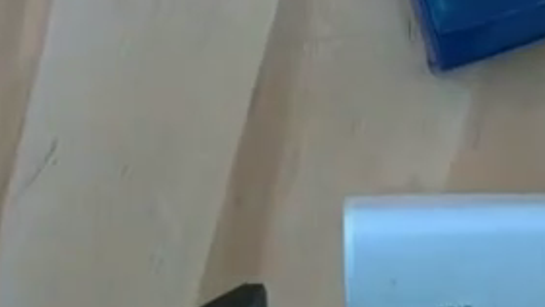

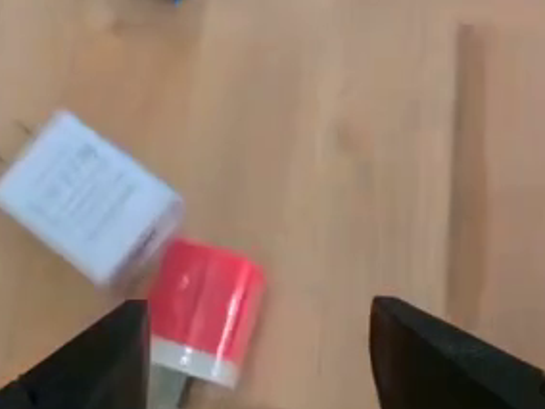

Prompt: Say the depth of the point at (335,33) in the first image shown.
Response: About 132 millimeters.

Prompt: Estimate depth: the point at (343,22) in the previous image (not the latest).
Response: That's 132 millimeters.

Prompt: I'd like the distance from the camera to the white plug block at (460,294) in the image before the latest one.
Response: That's 108 millimeters.

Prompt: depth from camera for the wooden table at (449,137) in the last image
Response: It's 206 millimeters away.

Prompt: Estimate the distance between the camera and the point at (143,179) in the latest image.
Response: The depth is 182 millimeters.

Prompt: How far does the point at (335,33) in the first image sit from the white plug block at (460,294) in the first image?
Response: My estimate is 59 millimeters.

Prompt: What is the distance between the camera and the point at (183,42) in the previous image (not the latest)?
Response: 135 millimeters from the camera.

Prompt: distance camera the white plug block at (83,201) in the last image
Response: That's 179 millimeters.

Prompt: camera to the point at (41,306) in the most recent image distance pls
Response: It's roughly 192 millimeters from the lens.

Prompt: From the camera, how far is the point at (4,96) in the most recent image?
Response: Roughly 216 millimeters.

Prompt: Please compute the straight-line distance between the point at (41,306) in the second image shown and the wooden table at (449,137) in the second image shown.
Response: The distance is about 142 millimeters.

